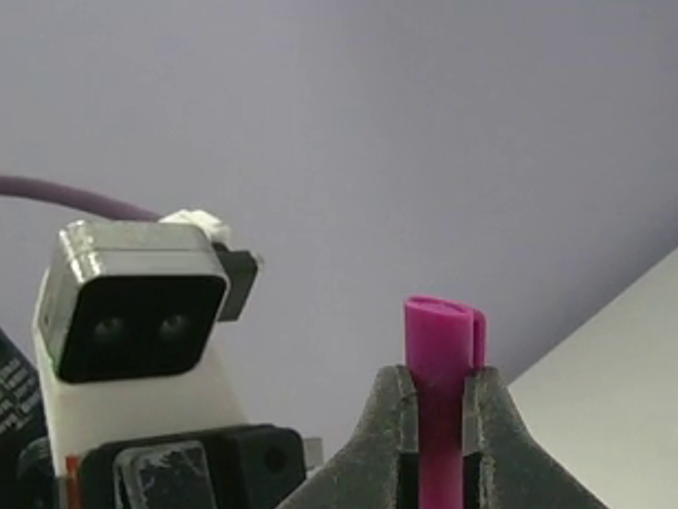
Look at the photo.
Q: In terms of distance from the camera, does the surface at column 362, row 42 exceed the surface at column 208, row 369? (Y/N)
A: Y
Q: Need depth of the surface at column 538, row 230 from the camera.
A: 83.2 cm
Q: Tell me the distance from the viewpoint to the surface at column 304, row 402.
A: 81.1 cm
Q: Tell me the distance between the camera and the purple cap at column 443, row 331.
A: 13.8 cm
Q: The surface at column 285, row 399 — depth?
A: 80.7 cm
